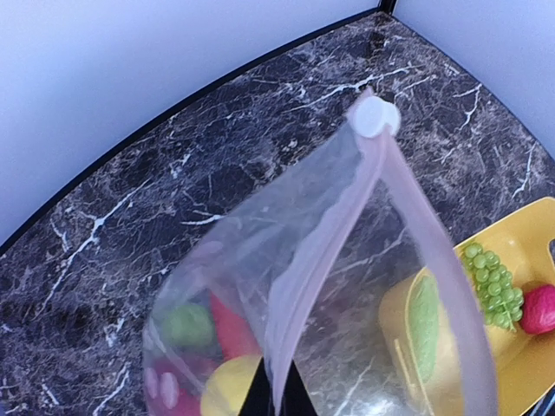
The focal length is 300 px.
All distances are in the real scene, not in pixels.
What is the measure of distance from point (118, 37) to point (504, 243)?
62.7cm

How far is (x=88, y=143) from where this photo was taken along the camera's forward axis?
0.402 m

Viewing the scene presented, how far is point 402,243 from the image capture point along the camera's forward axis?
360 mm

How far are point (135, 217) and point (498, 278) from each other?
504 millimetres

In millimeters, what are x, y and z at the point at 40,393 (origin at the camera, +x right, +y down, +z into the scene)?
(-341, 274, 288)

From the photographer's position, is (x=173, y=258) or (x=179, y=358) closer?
(x=179, y=358)

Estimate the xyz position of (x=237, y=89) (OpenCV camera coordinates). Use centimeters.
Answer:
(-5.5, -20.0, 47.0)

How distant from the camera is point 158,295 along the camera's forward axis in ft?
1.148

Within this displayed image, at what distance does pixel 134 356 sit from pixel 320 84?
19.73 inches

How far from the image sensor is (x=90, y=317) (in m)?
0.336

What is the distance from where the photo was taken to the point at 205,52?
0.434 meters

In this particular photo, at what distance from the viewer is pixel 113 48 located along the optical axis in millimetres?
320

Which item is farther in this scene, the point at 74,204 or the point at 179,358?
the point at 74,204

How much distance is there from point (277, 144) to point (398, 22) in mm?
471

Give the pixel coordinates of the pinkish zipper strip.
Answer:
[325, 251]

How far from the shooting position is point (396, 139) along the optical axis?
435 mm

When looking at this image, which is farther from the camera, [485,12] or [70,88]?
[485,12]

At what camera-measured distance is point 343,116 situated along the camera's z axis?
1.473 ft
